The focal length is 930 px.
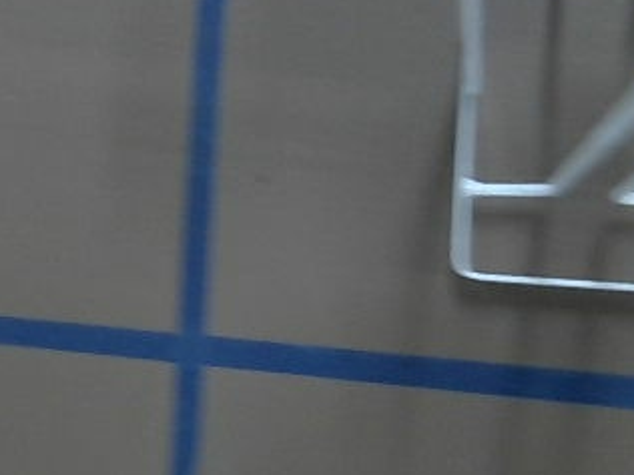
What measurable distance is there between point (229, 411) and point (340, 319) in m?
0.05

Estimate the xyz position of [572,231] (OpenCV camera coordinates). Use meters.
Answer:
(0.075, -0.002, 0.280)

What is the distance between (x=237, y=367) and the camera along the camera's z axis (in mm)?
299

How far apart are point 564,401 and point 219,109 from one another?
0.14 meters

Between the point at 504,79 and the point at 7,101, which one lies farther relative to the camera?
the point at 7,101

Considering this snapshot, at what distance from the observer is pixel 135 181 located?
308 millimetres

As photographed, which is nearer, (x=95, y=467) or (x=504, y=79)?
(x=504, y=79)

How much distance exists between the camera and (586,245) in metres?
0.28

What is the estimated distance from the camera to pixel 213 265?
0.30 metres

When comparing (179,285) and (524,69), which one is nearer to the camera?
(524,69)

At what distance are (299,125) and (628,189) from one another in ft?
0.33

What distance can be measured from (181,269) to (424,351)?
0.08 metres

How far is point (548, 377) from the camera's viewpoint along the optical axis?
0.28 m

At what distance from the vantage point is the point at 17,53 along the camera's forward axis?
31.8 cm

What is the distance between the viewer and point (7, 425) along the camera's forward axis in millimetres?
313

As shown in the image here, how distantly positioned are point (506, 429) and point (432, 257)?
0.06 meters

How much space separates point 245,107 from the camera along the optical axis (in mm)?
303

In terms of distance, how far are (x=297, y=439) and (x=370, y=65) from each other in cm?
12.1

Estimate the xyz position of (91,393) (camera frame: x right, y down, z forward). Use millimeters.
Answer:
(-76, 53, 308)

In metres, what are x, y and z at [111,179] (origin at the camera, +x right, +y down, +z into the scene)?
(-0.070, -0.020, 0.310)

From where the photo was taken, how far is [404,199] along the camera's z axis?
0.957ft
